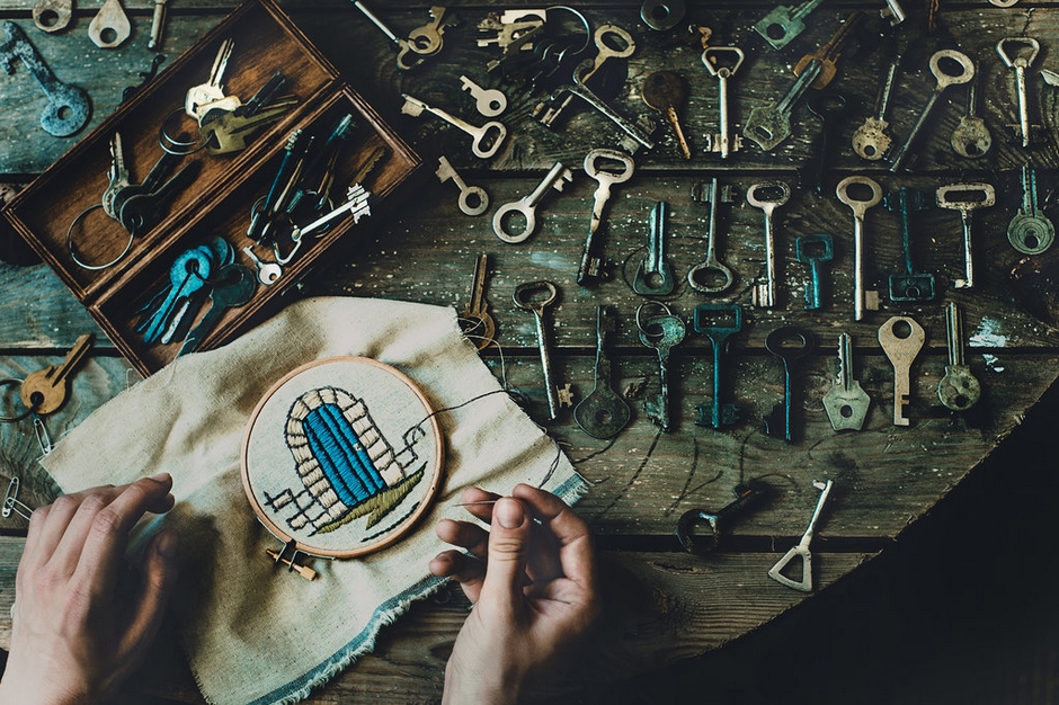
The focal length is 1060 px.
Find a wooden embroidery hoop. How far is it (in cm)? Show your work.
Location: (395, 439)
Opposite edges: (247, 491), (432, 408)
Size in the image = sqrt((432 - 247)^2 + (491 - 408)^2) = 203 px
Actual size ≈ 10.6 cm
Depth = focal length * actual size / size in the image = 1060 * 10.6 / 203 = 55.3 cm
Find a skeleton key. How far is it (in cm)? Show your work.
Location: (859, 239)
Opposite edges: (857, 176), (862, 318)
Size in the image = sqrt((862 - 857)^2 + (318 - 176)^2) = 142 px
Actual size ≈ 7.5 cm
Depth = focal length * actual size / size in the image = 1060 * 7.5 / 142 = 56.0 cm
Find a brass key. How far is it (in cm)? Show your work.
Location: (53, 381)
Opposite edges: (29, 409), (91, 335)
Size in the image = sqrt((91 - 29)^2 + (409 - 335)^2) = 97 px
Actual size ≈ 5.2 cm
Depth = focal length * actual size / size in the image = 1060 * 5.2 / 97 = 56.8 cm
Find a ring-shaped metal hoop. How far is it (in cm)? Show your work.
Location: (74, 249)
Opposite edges: (70, 224), (117, 262)
Size in the image = sqrt((117 - 70)^2 + (262 - 224)^2) = 60 px
Actual size ≈ 3.3 cm
Depth = focal length * actual size / size in the image = 1060 * 3.3 / 60 = 58.3 cm
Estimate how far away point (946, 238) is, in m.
0.563
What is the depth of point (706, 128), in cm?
58.3
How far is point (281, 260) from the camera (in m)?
0.568
